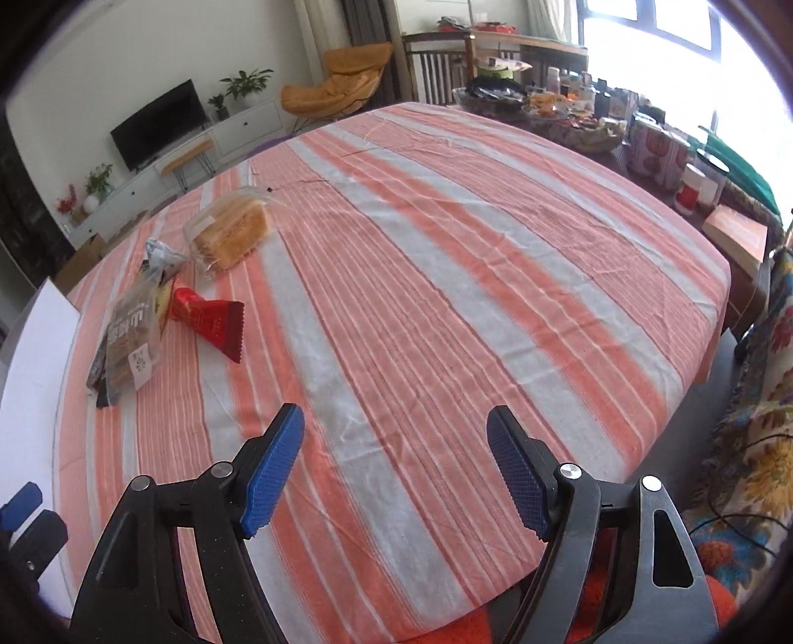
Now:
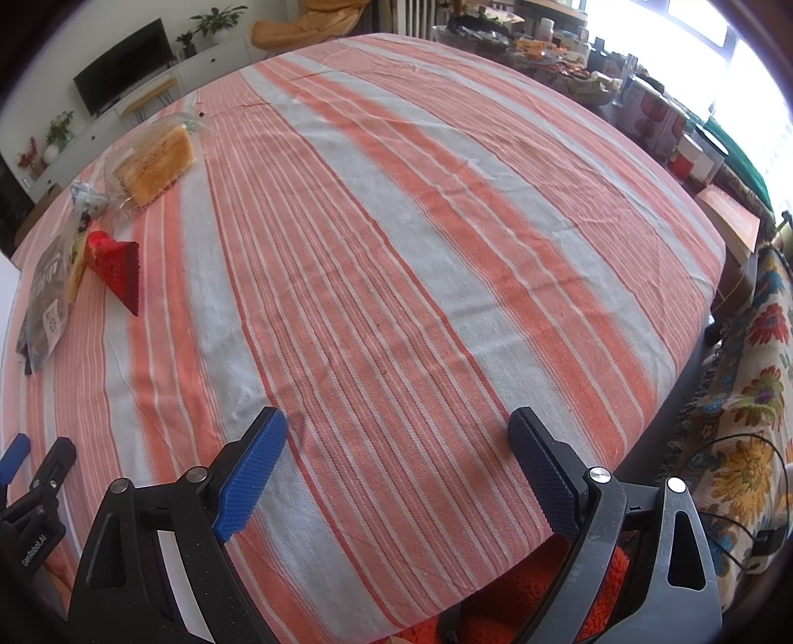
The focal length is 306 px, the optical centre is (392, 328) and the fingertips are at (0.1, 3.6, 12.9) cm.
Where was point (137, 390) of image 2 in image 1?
[243, 423]
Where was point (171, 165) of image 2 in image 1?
[250, 234]
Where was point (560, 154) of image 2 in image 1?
[577, 216]
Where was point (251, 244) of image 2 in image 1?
[341, 308]
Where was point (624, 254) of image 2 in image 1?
[633, 295]
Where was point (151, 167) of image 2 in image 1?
[234, 236]
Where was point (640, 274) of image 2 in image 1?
[646, 309]
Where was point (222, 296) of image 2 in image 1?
[322, 349]
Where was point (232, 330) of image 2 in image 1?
[334, 374]
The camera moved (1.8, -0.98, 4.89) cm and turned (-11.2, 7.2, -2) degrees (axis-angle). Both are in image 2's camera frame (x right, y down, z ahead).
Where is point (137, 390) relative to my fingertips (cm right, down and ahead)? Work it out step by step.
Match in image 1: (243, 423)
Lens distortion: too large to triangulate
Depth by eye ~ 12.1 cm
Right of the camera ~ -13.9 cm
Down from the camera ~ 3.4 cm
From the fingertips = (right, down, depth) - fingertips = (-13.9, 3.4, 12.1) - (0.1, 3.6, 12.9) = (-14.0, -0.2, -0.8) cm
Between the fingers? no
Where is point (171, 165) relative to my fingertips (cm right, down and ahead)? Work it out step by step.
Match in image 1: (250, 234)
Lens distortion: too large to triangulate
Depth by eye ~ 18.2 cm
Right of the camera ~ -18.8 cm
Down from the camera ~ -13.9 cm
From the fingertips = (right, down, depth) - fingertips = (-18.8, -13.9, 18.2) - (0.1, 3.6, 12.9) = (-18.9, -17.5, 5.3) cm
Between the fingers? no
